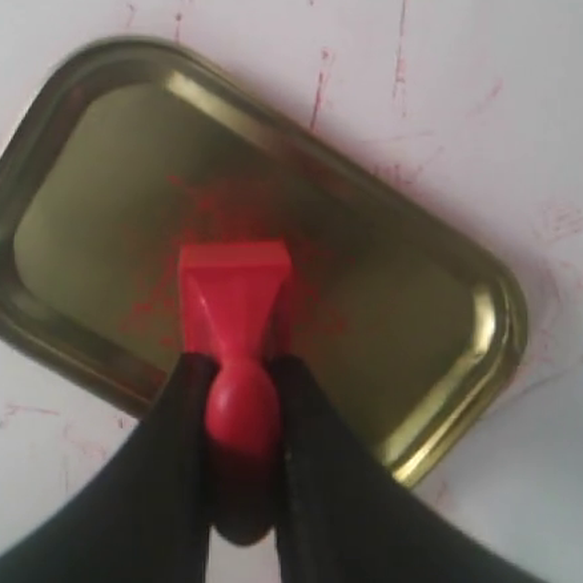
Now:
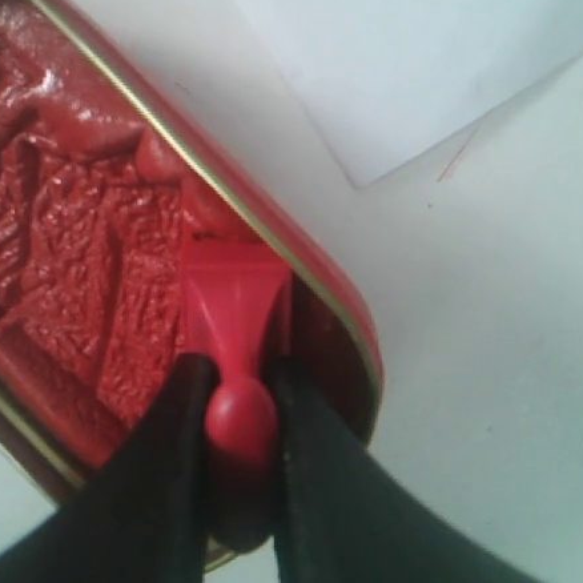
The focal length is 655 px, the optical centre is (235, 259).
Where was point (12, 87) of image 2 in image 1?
out of view
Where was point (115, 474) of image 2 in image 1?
on the gripper
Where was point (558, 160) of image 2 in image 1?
out of view
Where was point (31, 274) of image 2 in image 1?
out of view
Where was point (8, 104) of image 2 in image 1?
out of view
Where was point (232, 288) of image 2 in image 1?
moved
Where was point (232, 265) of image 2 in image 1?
moved
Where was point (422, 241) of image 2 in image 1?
out of view
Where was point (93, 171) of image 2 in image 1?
out of view
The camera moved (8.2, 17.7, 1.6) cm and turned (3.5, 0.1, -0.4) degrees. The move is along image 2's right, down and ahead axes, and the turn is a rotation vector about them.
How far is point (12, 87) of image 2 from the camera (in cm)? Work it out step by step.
In image 1: out of view, so can't triangulate
Estimated depth ≈ 14.6 cm
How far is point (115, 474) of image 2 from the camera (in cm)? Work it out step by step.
In image 1: it moves with the camera, so can't triangulate
Estimated depth ≈ 8.6 cm
